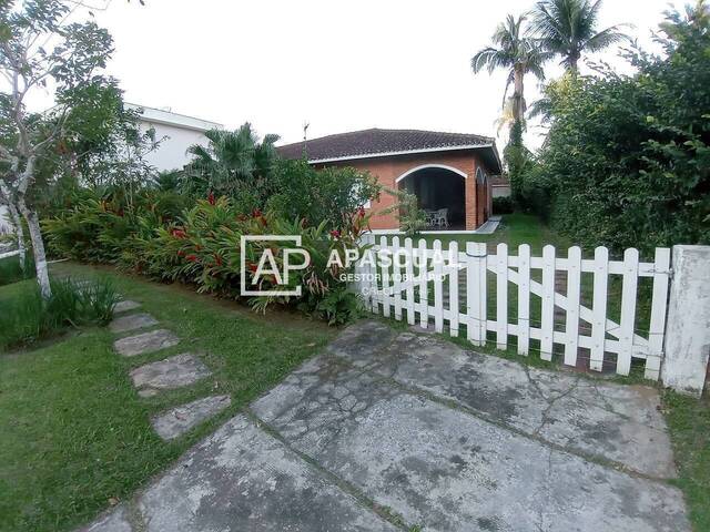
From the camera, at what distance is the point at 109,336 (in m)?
4.49

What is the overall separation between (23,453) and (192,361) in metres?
1.42

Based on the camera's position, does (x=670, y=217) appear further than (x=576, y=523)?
Yes

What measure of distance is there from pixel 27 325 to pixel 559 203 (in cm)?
1165

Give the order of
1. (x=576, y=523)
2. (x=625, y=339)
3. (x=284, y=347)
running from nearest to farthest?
1. (x=576, y=523)
2. (x=625, y=339)
3. (x=284, y=347)

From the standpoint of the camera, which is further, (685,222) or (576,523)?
(685,222)

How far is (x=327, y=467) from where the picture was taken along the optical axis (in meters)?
2.28

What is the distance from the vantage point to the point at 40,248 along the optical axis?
15.4 ft

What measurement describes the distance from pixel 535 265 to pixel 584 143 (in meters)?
1.80

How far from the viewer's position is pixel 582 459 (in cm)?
221

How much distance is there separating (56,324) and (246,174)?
26.1 feet

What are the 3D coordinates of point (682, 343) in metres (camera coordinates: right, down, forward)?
(2.24, 0.53, 2.72)

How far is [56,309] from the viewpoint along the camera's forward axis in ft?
15.0

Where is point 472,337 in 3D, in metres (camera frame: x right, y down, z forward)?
(1.11, 0.68, 3.77)

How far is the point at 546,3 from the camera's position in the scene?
2158cm

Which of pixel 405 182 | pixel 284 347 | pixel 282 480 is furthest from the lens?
pixel 405 182

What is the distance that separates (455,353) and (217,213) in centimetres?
426

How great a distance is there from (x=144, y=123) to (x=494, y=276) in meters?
18.1

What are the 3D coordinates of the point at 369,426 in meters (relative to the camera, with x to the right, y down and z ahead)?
(0.10, 1.05, 2.62)

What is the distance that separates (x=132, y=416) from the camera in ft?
9.45

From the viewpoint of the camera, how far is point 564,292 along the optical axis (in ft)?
18.4

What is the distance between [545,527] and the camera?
5.91 feet

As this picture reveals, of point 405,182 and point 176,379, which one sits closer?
point 176,379
